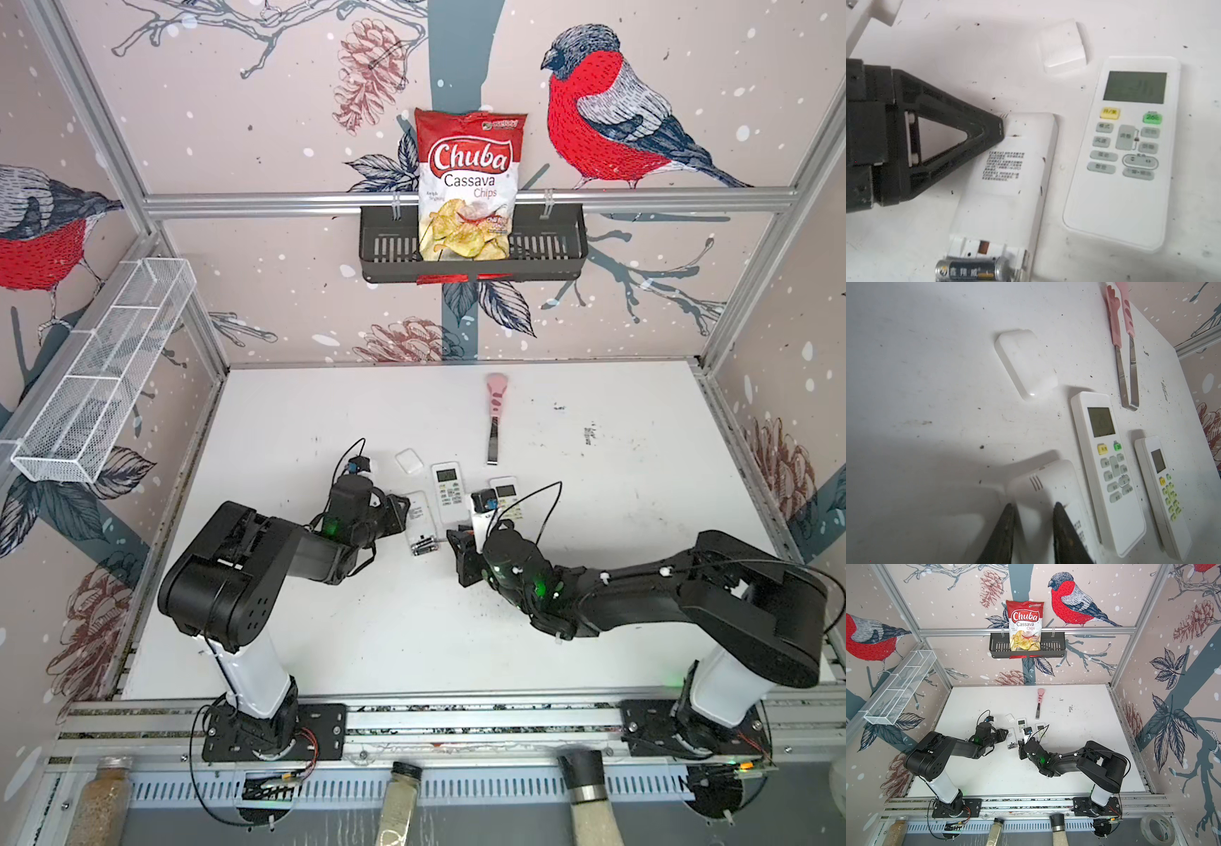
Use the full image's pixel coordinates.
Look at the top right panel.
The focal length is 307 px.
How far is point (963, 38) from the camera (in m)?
0.330
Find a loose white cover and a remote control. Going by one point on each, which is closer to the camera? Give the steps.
Loose white cover: at (1061, 51), depth ≈ 25.5 cm
Remote control: at (1011, 171), depth ≈ 19.5 cm
Depths: 19.5 < 25.5
Closer to the camera: remote control
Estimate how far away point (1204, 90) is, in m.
0.211
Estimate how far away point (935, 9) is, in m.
0.385
